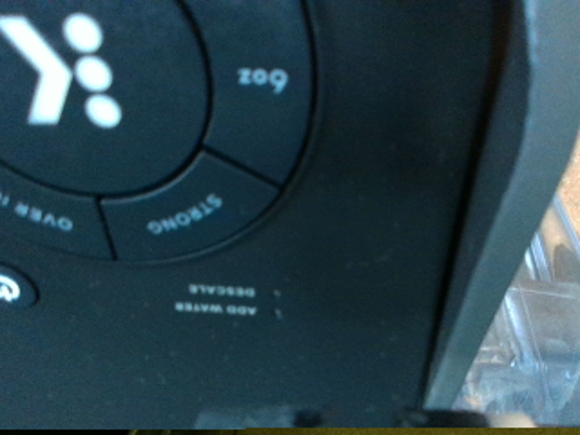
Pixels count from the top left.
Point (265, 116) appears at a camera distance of 0.07 m.
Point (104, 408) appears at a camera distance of 0.12 m.
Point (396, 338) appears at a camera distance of 0.10 m.
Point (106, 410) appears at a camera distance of 0.12 m.
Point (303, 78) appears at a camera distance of 0.07 m.
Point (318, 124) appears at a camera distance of 0.07 m.
